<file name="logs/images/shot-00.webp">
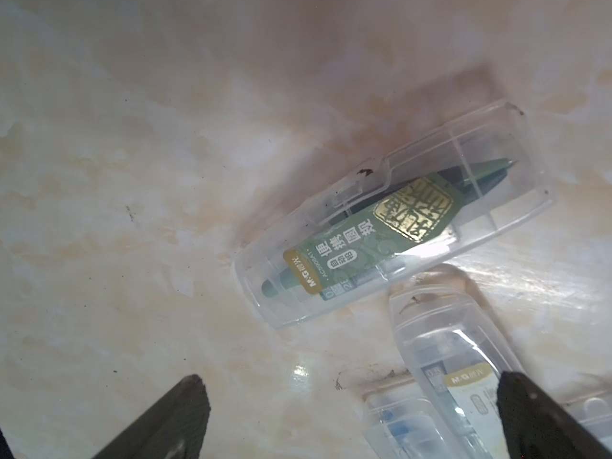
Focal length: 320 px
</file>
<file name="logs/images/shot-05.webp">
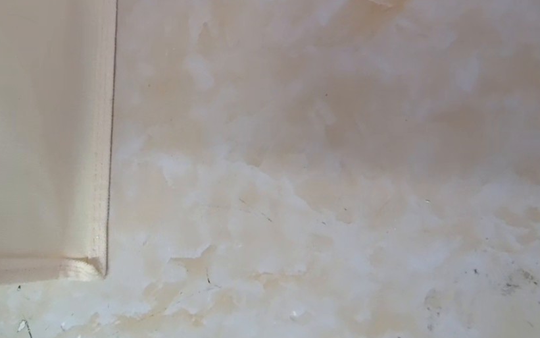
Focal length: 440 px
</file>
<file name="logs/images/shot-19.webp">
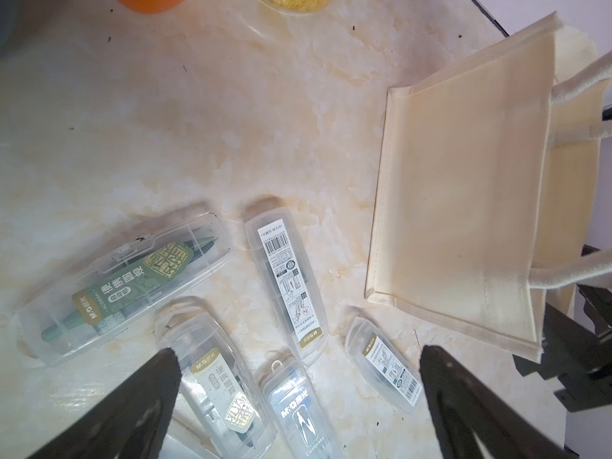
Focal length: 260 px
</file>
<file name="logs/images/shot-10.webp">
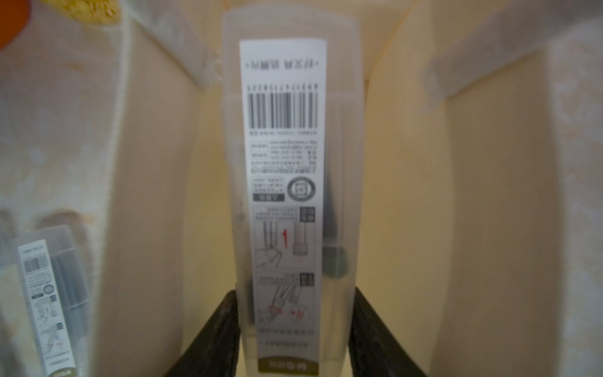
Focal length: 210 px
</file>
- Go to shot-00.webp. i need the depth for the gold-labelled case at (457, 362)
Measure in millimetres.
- It's about 154 mm away.
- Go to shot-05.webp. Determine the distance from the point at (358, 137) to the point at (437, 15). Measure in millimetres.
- Just about 83 mm.
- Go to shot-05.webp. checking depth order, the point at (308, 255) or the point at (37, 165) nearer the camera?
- That's the point at (37, 165).
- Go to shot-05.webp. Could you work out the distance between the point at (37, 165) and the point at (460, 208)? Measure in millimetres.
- About 230 mm apart.
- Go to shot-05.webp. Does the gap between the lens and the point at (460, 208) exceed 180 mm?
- Yes
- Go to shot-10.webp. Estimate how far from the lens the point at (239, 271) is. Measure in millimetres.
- Maybe 80 mm.
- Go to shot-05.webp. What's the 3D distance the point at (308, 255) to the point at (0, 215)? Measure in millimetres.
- Close to 163 mm.
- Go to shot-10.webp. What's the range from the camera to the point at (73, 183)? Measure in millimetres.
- Depth: 198 mm.
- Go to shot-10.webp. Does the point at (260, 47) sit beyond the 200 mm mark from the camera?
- No
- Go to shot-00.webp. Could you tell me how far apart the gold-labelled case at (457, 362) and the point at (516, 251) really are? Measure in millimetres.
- Roughly 63 mm.
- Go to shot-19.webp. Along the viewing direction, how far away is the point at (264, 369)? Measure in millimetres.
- Close to 237 mm.
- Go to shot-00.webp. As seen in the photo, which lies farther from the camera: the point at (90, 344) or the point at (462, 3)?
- The point at (90, 344).
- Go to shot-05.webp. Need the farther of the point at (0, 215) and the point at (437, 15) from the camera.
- The more distant is the point at (437, 15).
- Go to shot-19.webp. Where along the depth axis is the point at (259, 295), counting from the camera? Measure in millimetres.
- The camera is 232 mm from the point at (259, 295).
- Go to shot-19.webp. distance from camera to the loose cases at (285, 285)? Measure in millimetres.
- 226 mm, roughly.
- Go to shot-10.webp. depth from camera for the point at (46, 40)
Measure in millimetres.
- Close to 203 mm.
